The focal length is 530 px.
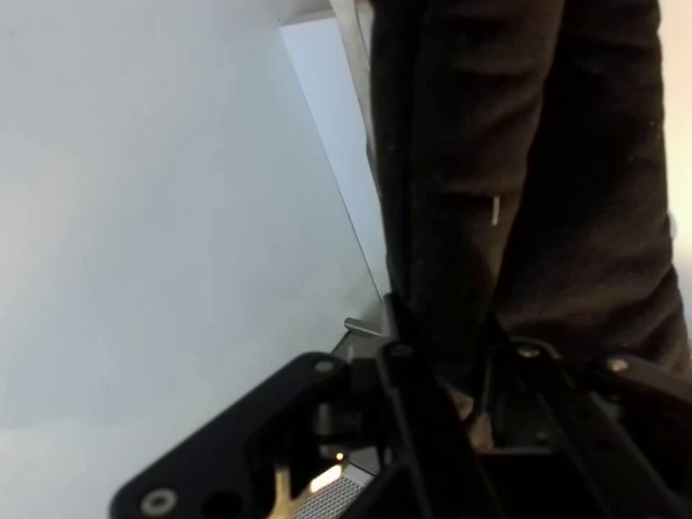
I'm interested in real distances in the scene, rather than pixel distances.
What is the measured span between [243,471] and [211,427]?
0.042 ft

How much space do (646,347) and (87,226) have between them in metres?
0.259

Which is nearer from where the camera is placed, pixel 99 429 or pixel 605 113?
pixel 605 113

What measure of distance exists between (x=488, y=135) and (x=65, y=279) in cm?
23.6

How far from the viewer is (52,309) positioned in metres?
0.270

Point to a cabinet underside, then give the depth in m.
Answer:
[335, 123], 0.371 m

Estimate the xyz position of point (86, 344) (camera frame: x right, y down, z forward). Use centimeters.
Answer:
(-14.3, 4.7, 28.7)

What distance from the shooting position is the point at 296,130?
372 millimetres

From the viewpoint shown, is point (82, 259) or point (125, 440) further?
point (125, 440)

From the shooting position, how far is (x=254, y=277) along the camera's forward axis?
369 millimetres

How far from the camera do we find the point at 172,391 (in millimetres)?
335

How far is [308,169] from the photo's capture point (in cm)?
38.9

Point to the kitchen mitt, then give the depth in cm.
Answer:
(465, 144), 12.7 cm

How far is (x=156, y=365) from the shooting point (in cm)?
32.2

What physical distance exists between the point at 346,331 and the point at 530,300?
1.021 ft

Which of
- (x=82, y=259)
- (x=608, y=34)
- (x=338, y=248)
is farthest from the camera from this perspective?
(x=338, y=248)

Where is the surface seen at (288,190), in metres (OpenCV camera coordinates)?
(-0.041, -0.049, 0.378)

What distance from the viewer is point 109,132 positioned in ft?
0.909

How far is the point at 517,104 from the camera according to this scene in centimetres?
12.8
